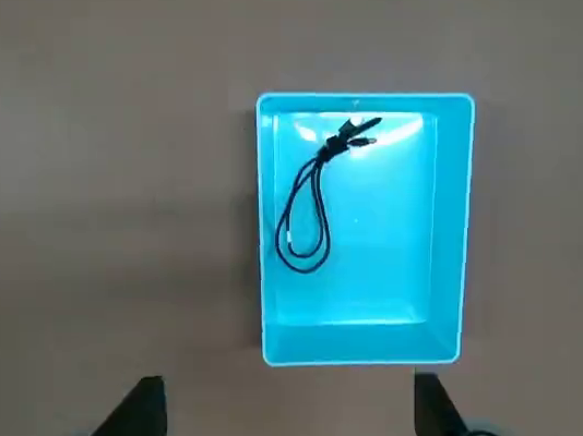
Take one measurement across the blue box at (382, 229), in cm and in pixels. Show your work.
True size ≈ 25.4 cm
Edge pixels: (260, 229), (466, 229)
Apparent size = 466 - 260 = 206 px
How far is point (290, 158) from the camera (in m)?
0.564
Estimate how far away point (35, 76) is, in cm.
53.9
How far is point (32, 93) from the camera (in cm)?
54.2
